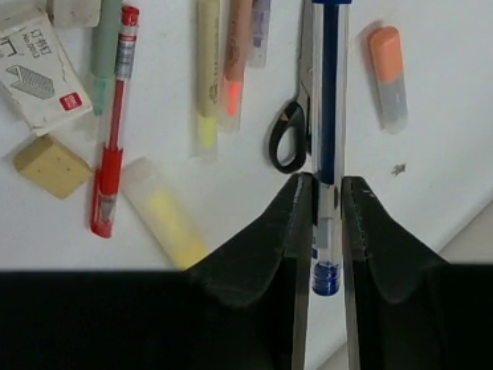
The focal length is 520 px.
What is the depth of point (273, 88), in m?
0.350
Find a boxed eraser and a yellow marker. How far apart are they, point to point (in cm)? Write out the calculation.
Boxed eraser: pixel (29, 62), depth ≈ 22.6 cm
Yellow marker: pixel (168, 212), depth ≈ 33.5 cm
Offset in the image plane ≈ 9.0 cm
Depth offset = 33.5 − 22.6 = 10.9 cm
Straight-line distance = √(offset in the image plane² + depth offset²) = √(9.0² + 10.9²) = 14.1 cm
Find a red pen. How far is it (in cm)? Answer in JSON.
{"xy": [111, 130], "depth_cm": 28.4}
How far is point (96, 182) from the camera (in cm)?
29.6
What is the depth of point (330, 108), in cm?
13.0
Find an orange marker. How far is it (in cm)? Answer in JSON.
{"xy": [386, 76], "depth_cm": 39.9}
